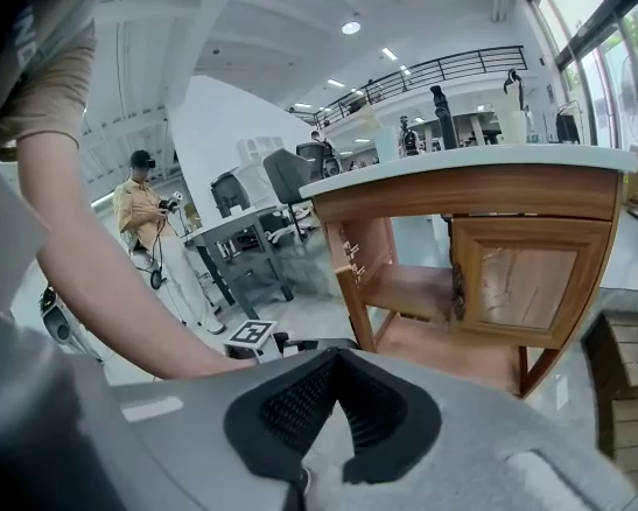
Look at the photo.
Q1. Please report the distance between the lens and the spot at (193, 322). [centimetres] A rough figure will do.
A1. Approximately 163 centimetres.

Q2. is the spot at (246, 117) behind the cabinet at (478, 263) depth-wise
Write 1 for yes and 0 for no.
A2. 1

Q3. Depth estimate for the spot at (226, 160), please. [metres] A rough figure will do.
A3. It's roughly 2.91 metres from the lens.

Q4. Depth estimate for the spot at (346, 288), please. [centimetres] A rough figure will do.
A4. 50 centimetres or so.

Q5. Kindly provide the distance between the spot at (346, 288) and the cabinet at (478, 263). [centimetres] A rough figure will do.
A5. About 34 centimetres.

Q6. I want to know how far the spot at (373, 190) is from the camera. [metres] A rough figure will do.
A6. 0.31 metres, roughly.

